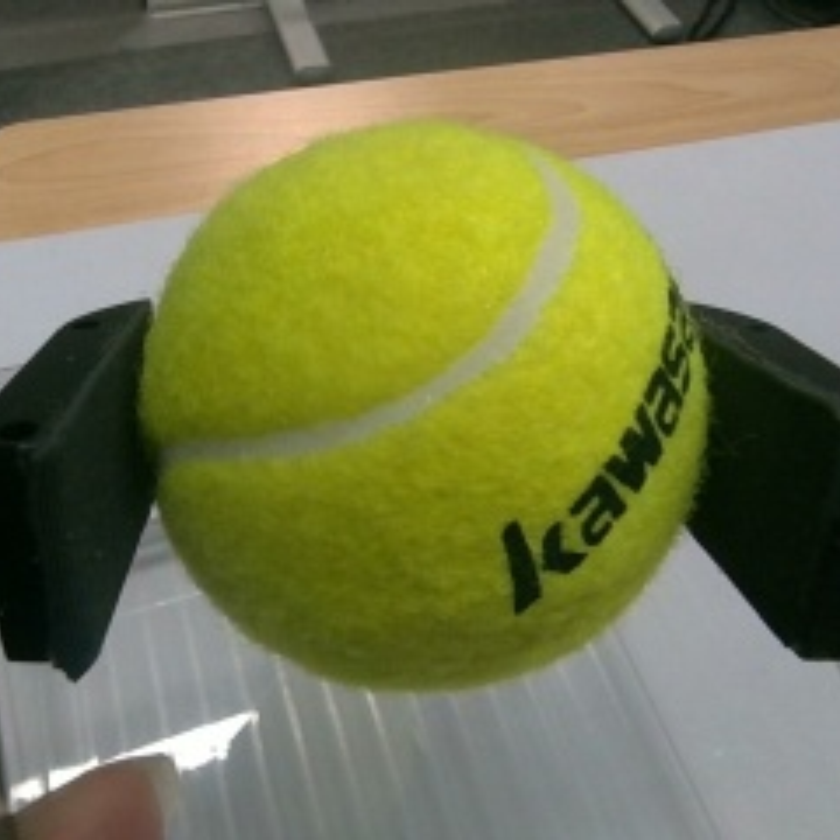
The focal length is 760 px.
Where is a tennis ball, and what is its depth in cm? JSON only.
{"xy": [425, 393], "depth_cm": 6.0}
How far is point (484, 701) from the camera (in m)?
0.19
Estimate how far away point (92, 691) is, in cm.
18.6
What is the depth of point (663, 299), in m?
0.07
